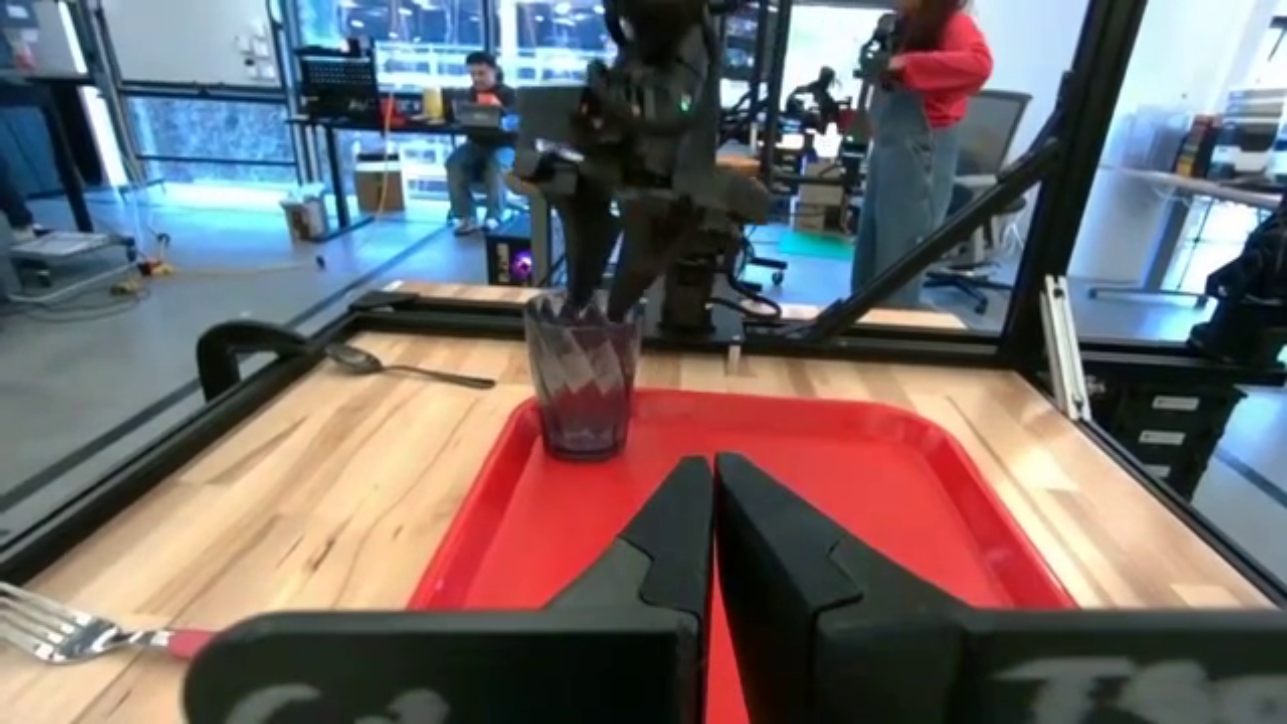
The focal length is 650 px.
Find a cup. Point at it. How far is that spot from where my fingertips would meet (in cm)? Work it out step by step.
Where the fingertips would meet: pixel (710, 483), depth ~ 11.0 cm
Cup: pixel (586, 373), depth ~ 46.4 cm
Forward = object depth - fingertip depth = 46.4 - 11.0 = 35.4 cm
Right of the fingertips ~ -5.6 cm
Down from the fingertips ~ -1.6 cm
Total distance = sqrt(forward**2 + right**2 + down**2) = sqrt(35.4**2 + (-5.6)**2 + (-1.6)**2) = 35.9 cm
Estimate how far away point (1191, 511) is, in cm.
47.6
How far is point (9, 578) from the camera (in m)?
0.349
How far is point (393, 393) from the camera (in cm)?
58.9
